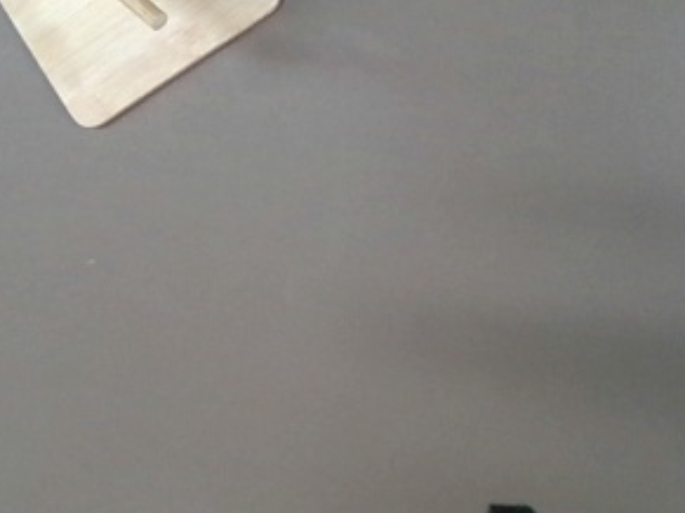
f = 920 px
### What's the camera's distance to the spot at (283, 375)?
(A) 14 inches
(B) 74 inches
(C) 24 inches
(D) 42 inches
C

### Distance of the spot at (132, 83) from the lens?
(A) 12 inches
(B) 45 inches
(C) 23 inches
C

### Please tell me the depth of the spot at (481, 278) as seen from the camera.
(A) 24 inches
(B) 41 inches
(C) 14 inches
A

### So how far is the spot at (311, 205) from the spot at (283, 375)? A rough figure will do.
5 inches

### The spot at (311, 205) is how far from the camera?
(A) 24 inches
(B) 16 inches
A

### camera to the spot at (323, 208) distance pls
(A) 50 inches
(B) 5 inches
(C) 11 inches
(D) 24 inches
D

### Checking: how far is the spot at (662, 490) from the spot at (481, 278)?
(A) 4 inches
(B) 12 inches
(C) 7 inches
C

